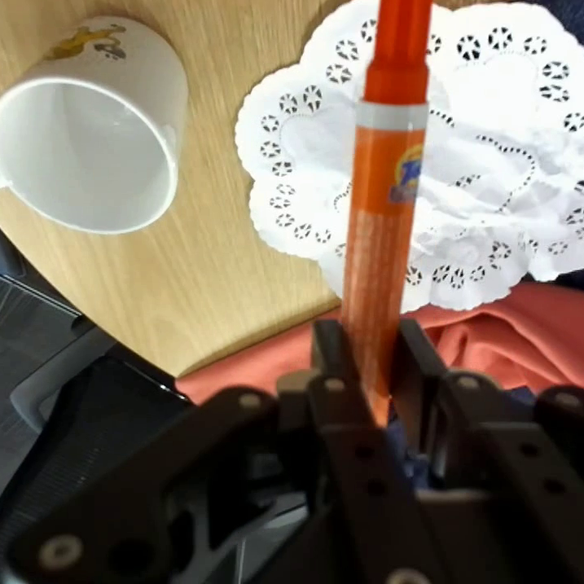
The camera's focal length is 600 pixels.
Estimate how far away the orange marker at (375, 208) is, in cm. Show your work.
True span ≈ 1.4 cm
Edge pixels: (351, 207), (413, 211)
Apparent span = √((413 − 351)² + (211 − 207)²) = 62 px
Depth = focal length × true span ÷ apparent span = 600 × 1.4 ÷ 62 = 13.5 cm
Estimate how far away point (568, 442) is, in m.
0.115
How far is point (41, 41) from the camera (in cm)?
34.7
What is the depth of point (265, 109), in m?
0.368
